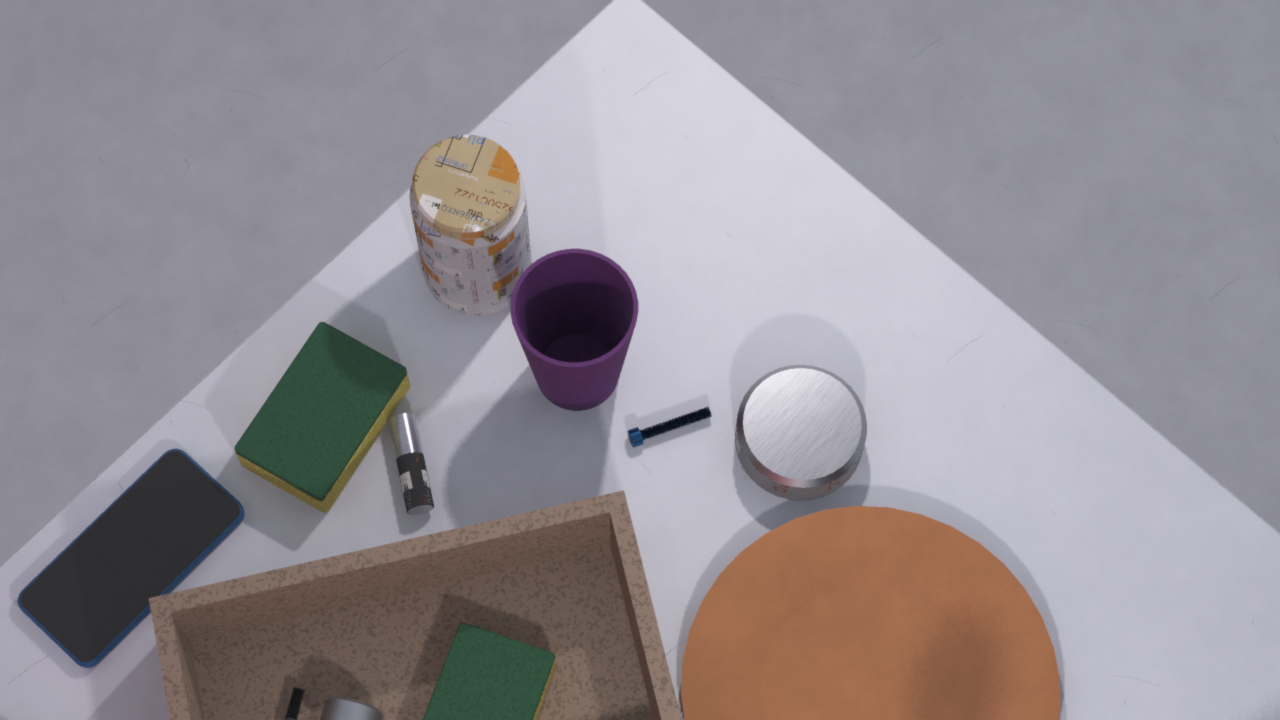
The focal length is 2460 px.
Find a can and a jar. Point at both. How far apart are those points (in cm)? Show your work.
Can: pixel (800, 432), depth ≈ 159.7 cm
Jar: pixel (470, 223), depth ≈ 153.7 cm
Difference in the image plane ≈ 24.8 cm
Depth difference = 159.7 - 153.7 = 6.0 cm
Distance = √(difference in the image plane² + depth difference²) = √(24.8² + 6.0²) = 25.5 cm
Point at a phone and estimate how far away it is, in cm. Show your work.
Pixel: (130, 557)
Edge pixels: (49, 637), (212, 477)
Size in pixels = √((212 - 49)² + (637 - 477)²) = 228 px
Physical size ≈ 14.5 cm
Distance = focal length × physical size / size in pixels = 2460 × 14.5 / 228 = 156.4 cm
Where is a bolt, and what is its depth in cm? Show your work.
Pixel: (666, 426)
Edge pixels: (629, 439), (710, 412)
Size in pixels = √((710 - 629)² + (439 - 412)²) = 85 px
Physical size ≈ 5.7 cm
Distance = focal length × physical size / size in pixels = 2460 × 5.7 / 85 = 165.0 cm
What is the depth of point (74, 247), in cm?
235.6
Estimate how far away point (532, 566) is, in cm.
159.7
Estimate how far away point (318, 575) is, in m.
1.52
